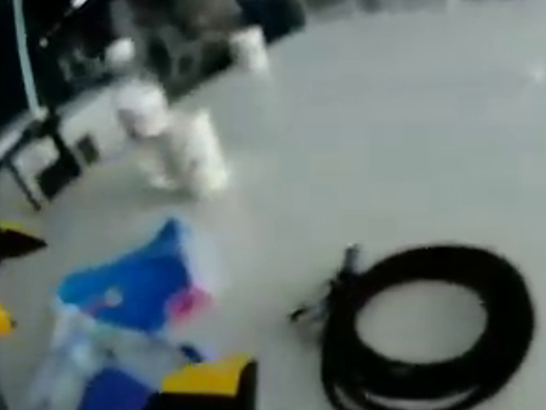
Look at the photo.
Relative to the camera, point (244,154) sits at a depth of 46.6 cm.
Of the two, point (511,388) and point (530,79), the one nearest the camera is point (511,388).
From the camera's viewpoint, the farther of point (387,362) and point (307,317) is point (307,317).
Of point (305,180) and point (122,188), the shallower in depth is point (305,180).
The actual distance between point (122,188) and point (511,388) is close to 53.8 cm.
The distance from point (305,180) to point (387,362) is 21.2 cm.
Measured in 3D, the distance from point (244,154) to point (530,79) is 34.2 cm.
